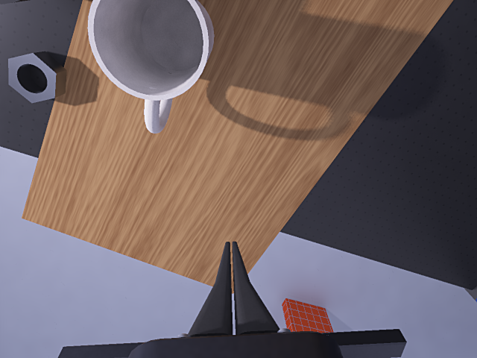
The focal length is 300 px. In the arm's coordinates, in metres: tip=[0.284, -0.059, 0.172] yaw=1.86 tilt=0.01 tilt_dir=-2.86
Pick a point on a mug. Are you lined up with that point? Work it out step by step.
Mug: pixel (151, 49)
Going straight down, the gripper lands at: (227, 136)
Error right in the picture ≈ -0.066 m
Error up in the picture ≈ 0.085 m
Picture right, in the arm's axes = (cos(yaw), sin(yaw)) = (cos(1.86), sin(1.86)) = (-0.285, 0.958)
Picture up, in the arm's axes = (-sin(yaw), cos(yaw)) = (-0.958, -0.285)
Move = error right · picture right + error up · picture up = -0.066 · (-0.285, 0.958) + 0.085 · (-0.958, -0.285) = (-0.063, -0.087) m
New position = tip + move = (0.284, -0.059) + (-0.063, -0.087) = (0.221, -0.146) m
Length of the move = √((-0.063)² + (-0.087)²) = 0.107 m
Lined up (within 0.02 m)? 0.107 ≥ 0.02, so no
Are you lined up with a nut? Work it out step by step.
Nut: pixel (27, 83)
Going straight down, the gripper lands at: (227, 136)
Error right in the picture ≈ -0.181 m
Error up in the picture ≈ 0.059 m
Picture right, in the arm's axes = (cos(yaw), sin(yaw)) = (cos(1.86), sin(1.86)) = (-0.285, 0.958)
Picture up, in the arm's axes = (-sin(yaw), cos(yaw)) = (-0.958, -0.285)
Move = error right · picture right + error up · picture up = -0.181 · (-0.285, 0.958) + 0.059 · (-0.958, -0.285) = (-0.005, -0.190) m
New position = tip + move = (0.284, -0.059) + (-0.005, -0.190) = (0.279, -0.249) m
Length of the move = √((-0.005)² + (-0.190)²) = 0.190 m
Lined up (within 0.02 m)? 0.190 ≥ 0.02, so no
